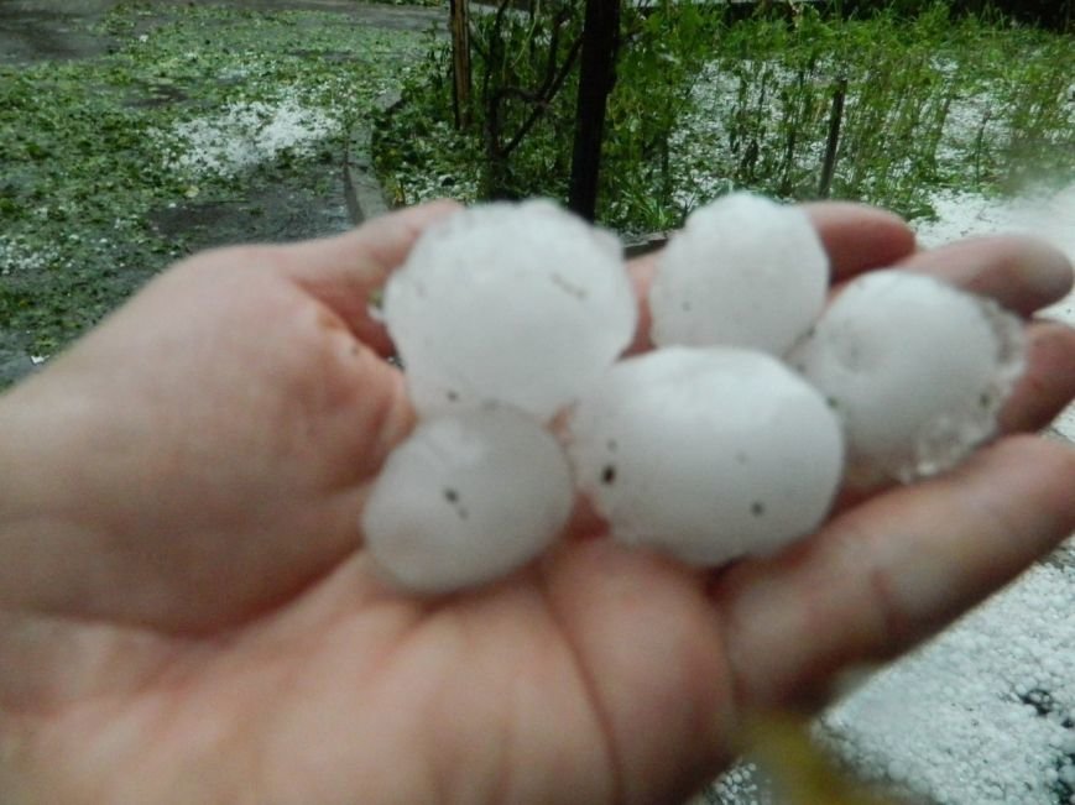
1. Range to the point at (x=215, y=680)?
238 millimetres
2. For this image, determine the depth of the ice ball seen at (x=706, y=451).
228 millimetres
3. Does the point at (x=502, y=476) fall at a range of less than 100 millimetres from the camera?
No
